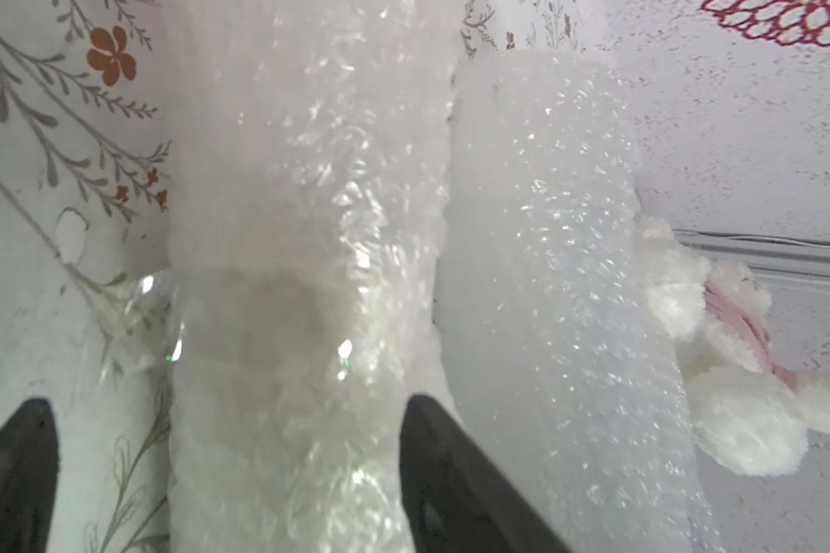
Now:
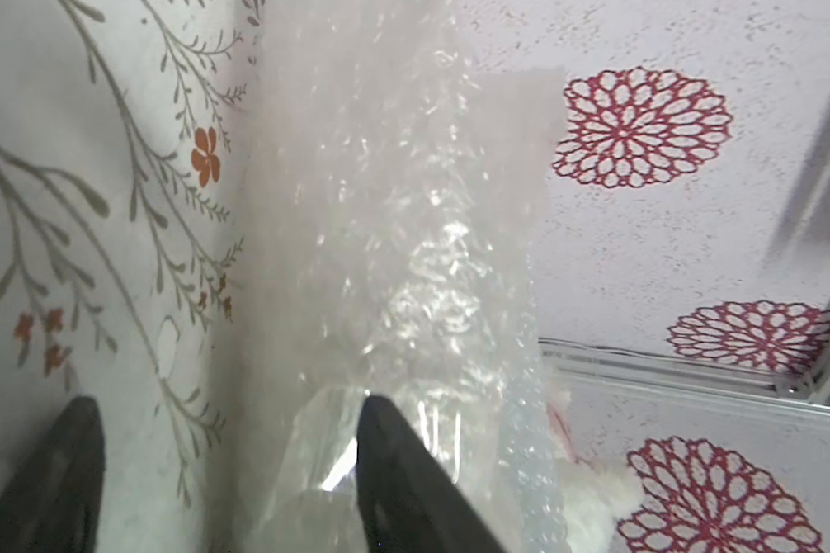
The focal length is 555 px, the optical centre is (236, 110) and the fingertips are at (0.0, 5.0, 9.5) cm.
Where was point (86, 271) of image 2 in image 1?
out of view
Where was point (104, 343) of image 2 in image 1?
out of view
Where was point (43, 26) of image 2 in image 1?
out of view
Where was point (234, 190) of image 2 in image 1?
[162, 87]
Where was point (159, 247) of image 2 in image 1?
[47, 144]
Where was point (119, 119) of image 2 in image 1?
out of view
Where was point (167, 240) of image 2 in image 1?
[58, 138]
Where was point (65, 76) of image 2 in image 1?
out of view
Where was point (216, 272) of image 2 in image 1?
[141, 167]
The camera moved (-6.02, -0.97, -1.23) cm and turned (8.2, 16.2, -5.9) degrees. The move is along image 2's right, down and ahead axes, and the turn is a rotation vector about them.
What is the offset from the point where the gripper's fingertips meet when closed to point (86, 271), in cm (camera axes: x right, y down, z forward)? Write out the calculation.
In image 1: out of view, so can't triangulate
Depth by eye ≈ 9.5 cm
Right of the camera ≈ -2.6 cm
Down from the camera ≈ 2.6 cm
From the fingertips = (right, down, depth) − fingertips = (-2.6, 2.6, 9.5) − (0.0, 5.0, 9.5) = (-2.6, -2.4, 0.0) cm
Between the fingers? no
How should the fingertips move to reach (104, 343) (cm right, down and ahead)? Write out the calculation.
In image 1: out of view, so can't triangulate
Depth by eye ≈ 9.7 cm
Right of the camera ≈ -2.3 cm
Down from the camera ≈ 3.8 cm
From the fingertips = (right, down, depth) − fingertips = (-2.3, 3.8, 9.7) − (0.0, 5.0, 9.5) = (-2.3, -1.2, 0.2) cm
Between the fingers? maybe
